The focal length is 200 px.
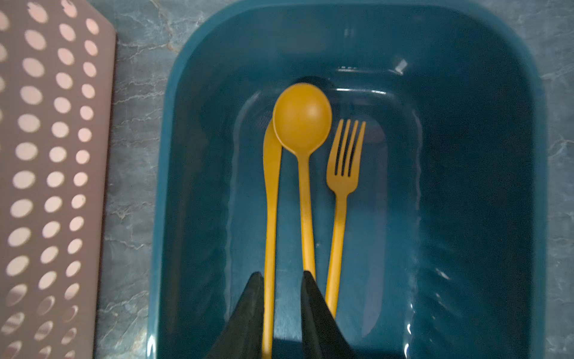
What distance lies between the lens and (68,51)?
130 millimetres

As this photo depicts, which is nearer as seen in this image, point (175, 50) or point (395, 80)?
point (395, 80)

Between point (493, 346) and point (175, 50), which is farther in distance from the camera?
point (175, 50)

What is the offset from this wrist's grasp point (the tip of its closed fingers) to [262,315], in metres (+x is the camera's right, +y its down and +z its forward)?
(-0.008, 0.013, 0.000)

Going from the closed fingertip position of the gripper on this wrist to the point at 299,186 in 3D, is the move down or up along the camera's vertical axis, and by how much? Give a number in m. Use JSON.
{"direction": "up", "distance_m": 0.041}

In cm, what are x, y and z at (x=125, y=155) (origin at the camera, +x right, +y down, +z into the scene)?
(-12.6, -1.2, 16.2)

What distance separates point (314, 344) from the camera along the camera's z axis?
0.201ft

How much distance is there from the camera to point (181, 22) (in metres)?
0.161

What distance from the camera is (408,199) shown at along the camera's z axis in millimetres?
141

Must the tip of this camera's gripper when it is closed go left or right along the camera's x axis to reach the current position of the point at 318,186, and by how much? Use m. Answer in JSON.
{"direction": "right", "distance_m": 0.028}

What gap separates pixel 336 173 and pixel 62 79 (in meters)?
0.190

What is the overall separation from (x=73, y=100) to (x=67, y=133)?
0.022 metres

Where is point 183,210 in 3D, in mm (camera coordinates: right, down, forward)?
(-50, 18, 103)

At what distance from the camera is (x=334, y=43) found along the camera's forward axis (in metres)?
0.111

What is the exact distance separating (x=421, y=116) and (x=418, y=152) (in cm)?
2.3

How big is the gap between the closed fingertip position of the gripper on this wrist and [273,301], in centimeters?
6.6

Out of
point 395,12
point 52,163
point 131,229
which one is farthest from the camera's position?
point 131,229

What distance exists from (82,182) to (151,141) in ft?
0.168

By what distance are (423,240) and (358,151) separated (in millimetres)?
71

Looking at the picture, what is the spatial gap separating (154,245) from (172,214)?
0.049 ft

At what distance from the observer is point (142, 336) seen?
0.158m

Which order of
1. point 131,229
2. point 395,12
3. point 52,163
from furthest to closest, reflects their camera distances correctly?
point 131,229, point 52,163, point 395,12

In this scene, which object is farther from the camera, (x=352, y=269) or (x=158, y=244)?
(x=352, y=269)

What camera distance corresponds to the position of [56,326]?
0.132 metres

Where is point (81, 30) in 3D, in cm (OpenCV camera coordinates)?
(-13.6, -9.1, 13.7)

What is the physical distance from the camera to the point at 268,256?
0.485 ft

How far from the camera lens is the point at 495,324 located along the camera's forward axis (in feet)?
0.303
